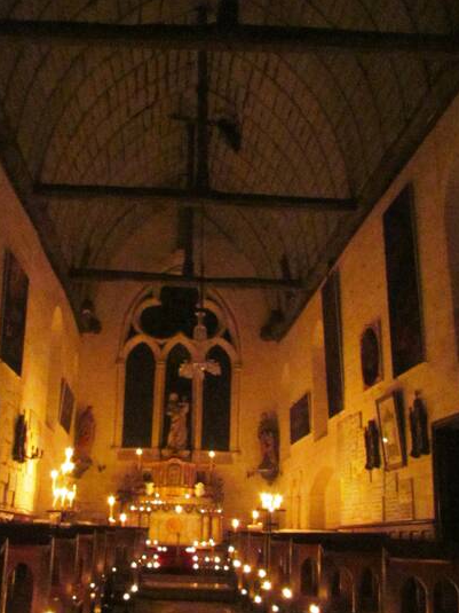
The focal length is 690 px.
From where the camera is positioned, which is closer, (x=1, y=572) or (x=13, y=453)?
(x=1, y=572)

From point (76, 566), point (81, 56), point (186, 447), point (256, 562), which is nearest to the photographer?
point (76, 566)

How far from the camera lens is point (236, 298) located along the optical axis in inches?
799

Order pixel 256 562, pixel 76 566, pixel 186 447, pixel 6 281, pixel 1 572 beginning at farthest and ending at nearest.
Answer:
pixel 186 447 > pixel 6 281 > pixel 256 562 > pixel 76 566 > pixel 1 572

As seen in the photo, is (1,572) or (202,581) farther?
(202,581)

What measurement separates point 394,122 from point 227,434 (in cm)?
1118

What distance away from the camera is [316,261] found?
1467 centimetres

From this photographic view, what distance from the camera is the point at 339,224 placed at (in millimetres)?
12599

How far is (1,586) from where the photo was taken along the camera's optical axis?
9.47 ft

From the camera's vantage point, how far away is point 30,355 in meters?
11.9

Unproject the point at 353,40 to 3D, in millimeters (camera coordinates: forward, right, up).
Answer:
(8156, 1411, 3041)

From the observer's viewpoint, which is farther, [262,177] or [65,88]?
[262,177]

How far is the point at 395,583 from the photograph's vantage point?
3.62m

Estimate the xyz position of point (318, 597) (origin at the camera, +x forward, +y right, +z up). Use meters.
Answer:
(4.56, 0.60, -1.96)

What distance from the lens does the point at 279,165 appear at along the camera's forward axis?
50.1ft

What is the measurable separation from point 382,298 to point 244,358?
9.51 metres

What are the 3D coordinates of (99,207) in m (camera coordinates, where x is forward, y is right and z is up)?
(16.56, -3.15, 2.37)

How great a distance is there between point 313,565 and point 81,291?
1364 centimetres

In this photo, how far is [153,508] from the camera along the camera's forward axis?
1644 cm

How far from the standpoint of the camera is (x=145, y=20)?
40.2ft

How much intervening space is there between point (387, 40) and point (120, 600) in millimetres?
7282

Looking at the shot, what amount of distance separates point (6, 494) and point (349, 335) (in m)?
6.34

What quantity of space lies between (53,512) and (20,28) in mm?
8462
